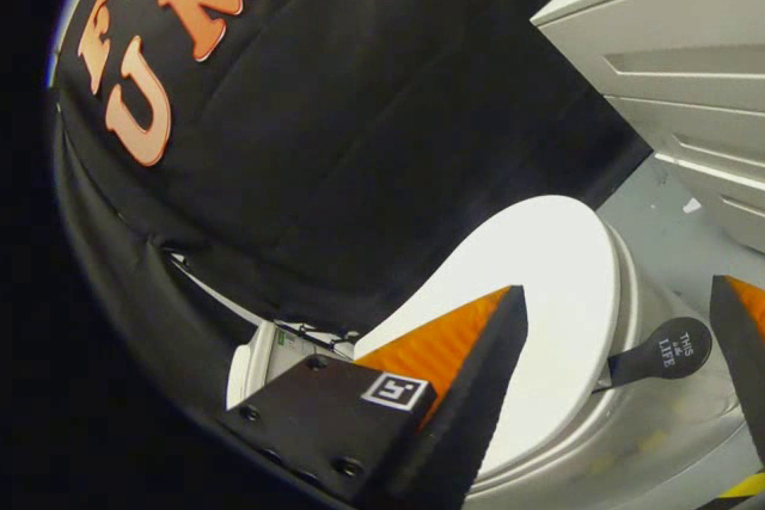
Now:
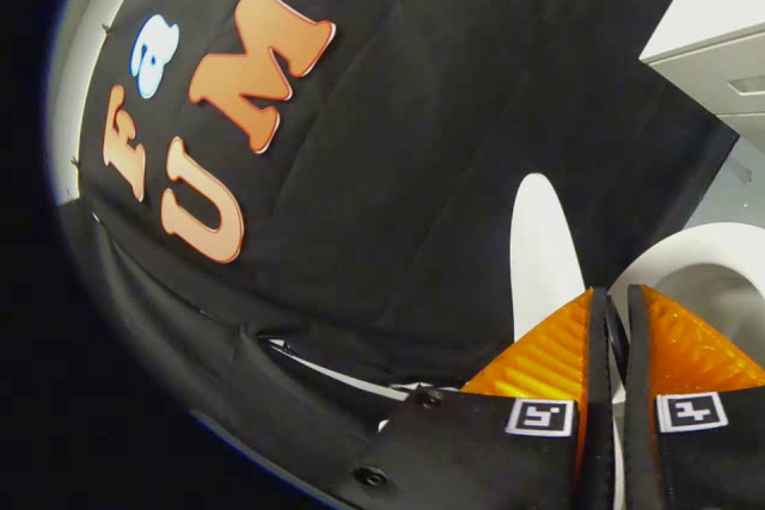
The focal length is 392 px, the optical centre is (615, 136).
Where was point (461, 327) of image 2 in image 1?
[350, 272]
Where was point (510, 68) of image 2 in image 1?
[447, 22]
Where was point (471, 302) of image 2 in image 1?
[361, 249]
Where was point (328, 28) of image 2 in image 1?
out of view
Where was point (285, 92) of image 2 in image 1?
[236, 7]
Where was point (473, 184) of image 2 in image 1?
[383, 128]
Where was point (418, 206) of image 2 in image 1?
[328, 142]
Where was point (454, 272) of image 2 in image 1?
[349, 216]
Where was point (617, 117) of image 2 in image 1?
[542, 91]
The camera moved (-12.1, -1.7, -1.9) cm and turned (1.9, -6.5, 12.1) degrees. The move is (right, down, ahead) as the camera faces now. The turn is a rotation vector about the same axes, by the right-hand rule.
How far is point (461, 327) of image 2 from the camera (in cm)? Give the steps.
In image 1: (350, 272)
Lens distortion: too large to triangulate
Estimated depth ≈ 109.7 cm
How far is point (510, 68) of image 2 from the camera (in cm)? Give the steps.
In image 1: (447, 22)
Lens distortion: too large to triangulate
Estimated depth ≈ 104.9 cm
